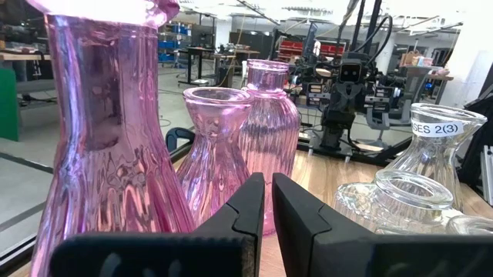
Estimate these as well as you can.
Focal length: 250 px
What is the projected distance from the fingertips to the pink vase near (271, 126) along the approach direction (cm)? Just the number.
6.7
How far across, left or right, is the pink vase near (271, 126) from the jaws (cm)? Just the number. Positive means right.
0.6
